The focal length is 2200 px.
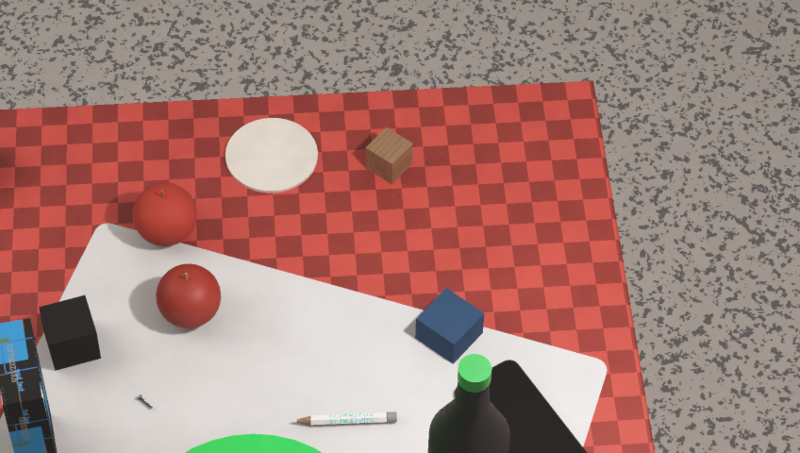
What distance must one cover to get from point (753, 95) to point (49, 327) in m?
1.79

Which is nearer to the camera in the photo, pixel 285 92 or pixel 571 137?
pixel 571 137

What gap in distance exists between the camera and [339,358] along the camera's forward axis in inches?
91.44

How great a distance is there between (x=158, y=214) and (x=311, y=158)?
0.21 meters

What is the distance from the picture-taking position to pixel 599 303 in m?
2.37

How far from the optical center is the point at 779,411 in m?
3.38

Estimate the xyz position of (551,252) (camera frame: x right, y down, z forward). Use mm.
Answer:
(165, 28, 2408)

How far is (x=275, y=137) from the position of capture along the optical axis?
8.170 ft

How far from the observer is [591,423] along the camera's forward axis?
2.28 meters

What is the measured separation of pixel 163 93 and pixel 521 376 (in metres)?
1.57

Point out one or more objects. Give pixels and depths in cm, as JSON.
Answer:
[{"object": "pencil", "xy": [349, 418], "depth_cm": 226.7}, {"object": "coaster", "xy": [271, 155], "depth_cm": 247.5}]

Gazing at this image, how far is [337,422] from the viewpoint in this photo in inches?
89.29

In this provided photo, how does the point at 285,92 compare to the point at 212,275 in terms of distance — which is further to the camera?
the point at 285,92

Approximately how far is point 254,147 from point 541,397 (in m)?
0.45

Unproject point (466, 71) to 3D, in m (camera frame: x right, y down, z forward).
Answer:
(0.114, -0.266, 3.773)

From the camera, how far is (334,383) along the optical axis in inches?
90.71

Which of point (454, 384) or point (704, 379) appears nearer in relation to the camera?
point (454, 384)

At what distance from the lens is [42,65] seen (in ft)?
12.35
